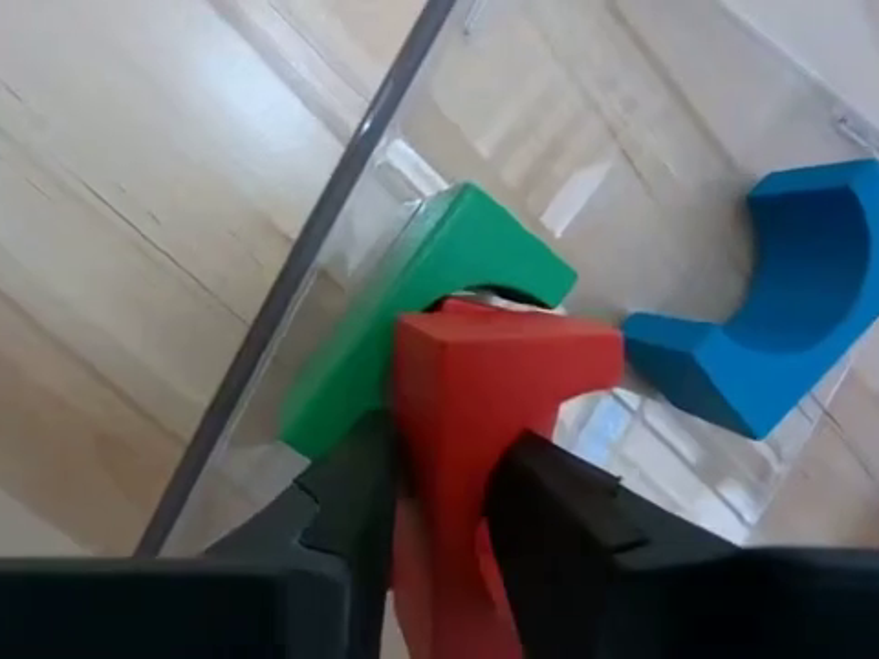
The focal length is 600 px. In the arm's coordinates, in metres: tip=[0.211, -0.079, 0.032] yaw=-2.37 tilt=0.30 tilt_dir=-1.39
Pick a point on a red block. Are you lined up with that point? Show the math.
Red block: pixel (477, 440)
Going straight down, the gripper lands at: (445, 432)
Error right in the image ≈ -0.001 m
Error up in the image ≈ 0.006 m
Image right, in the arm's axes = (cos(yaw), sin(yaw)) = (cos(-2.37), sin(-2.37)) = (-0.717, -0.697)
Image up, in the arm's axes = (-sin(yaw), cos(yaw)) = (0.697, -0.717)
Move = error right · image right + error up · image up = -0.001 · (-0.717, -0.697) + 0.006 · (0.697, -0.717) = (0.005, -0.004) m
New position = tip + move = (0.211, -0.079) + (0.005, -0.004) = (0.216, -0.083) m
Length of the move = √(0.005² + (-0.004)²) = 0.006 m
Lined up (within 0.02 m)? 0.006 < 0.02, so yes
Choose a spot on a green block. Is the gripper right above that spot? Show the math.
Green block: pixel (422, 260)
Going straight down, the gripper lands at: (445, 432)
Error right in the image ≈ -0.004 m
Error up in the image ≈ 0.032 m
Image right, in the arm's axes = (cos(yaw), sin(yaw)) = (cos(-2.37), sin(-2.37)) = (-0.717, -0.697)
Image up, in the arm's axes = (-sin(yaw), cos(yaw)) = (0.697, -0.717)
Move = error right · image right + error up · image up = -0.004 · (-0.717, -0.697) + 0.032 · (0.697, -0.717) = (0.025, -0.020) m
New position = tip + move = (0.211, -0.079) + (0.025, -0.020) = (0.236, -0.099) m
Length of the move = √(0.025² + (-0.020)²) = 0.032 m
Lined up (within 0.02 m)? 0.032 ≥ 0.02, so no
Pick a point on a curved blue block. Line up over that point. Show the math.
Curved blue block: pixel (788, 293)
Going straight down, the gripper lands at: (445, 432)
Error right in the image ≈ 0.097 m
Error up in the image ≈ 0.024 m
Image right, in the arm's axes = (cos(yaw), sin(yaw)) = (cos(-2.37), sin(-2.37)) = (-0.717, -0.697)
Image up, in the arm's axes = (-sin(yaw), cos(yaw)) = (0.697, -0.717)
Move = error right · image right + error up · image up = 0.097 · (-0.717, -0.697) + 0.024 · (0.697, -0.717) = (-0.053, -0.085) m
New position = tip + move = (0.211, -0.079) + (-0.053, -0.085) = (0.158, -0.164) m
Length of the move = √((-0.053)² + (-0.085)²) = 0.100 m
Already lined up (within 0.02 m)? 0.100 ≥ 0.02, so no
